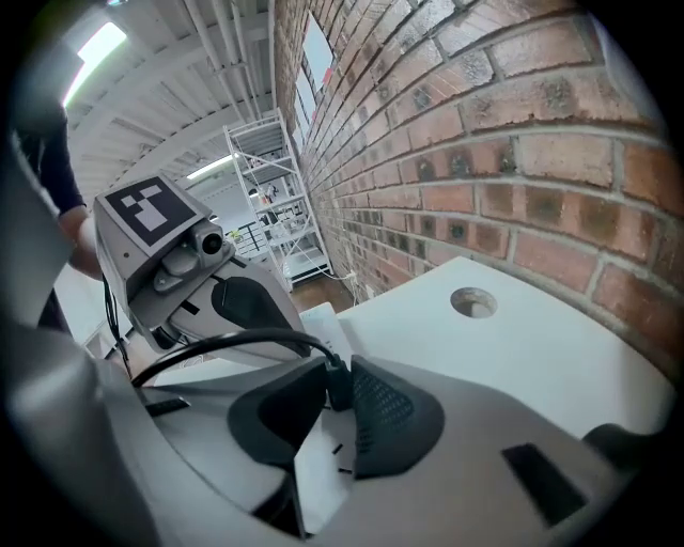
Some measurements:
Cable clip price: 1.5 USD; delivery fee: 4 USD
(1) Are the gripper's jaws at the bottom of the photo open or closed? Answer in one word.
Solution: Open
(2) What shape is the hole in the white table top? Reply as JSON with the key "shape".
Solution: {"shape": "round"}
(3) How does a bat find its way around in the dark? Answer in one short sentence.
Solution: Most bats make high-pitched sounds and listen for the echoes.
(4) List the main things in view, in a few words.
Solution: Grippers, white table, brick wall, shelving, person's arm
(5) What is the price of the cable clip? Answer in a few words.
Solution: 1.5 USD
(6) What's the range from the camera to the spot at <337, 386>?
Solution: Around 9.8 cm.
